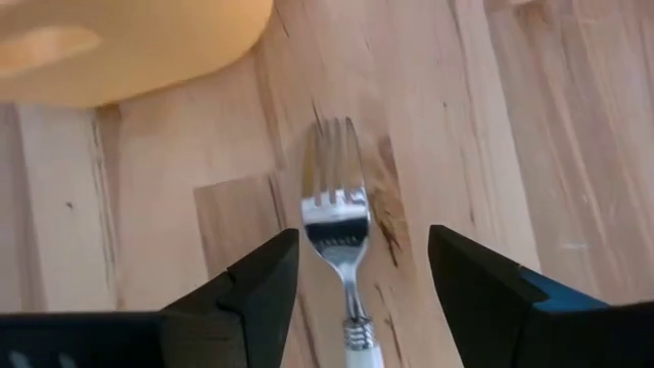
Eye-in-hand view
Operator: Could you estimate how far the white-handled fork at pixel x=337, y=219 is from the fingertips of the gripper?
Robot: 0.012 metres
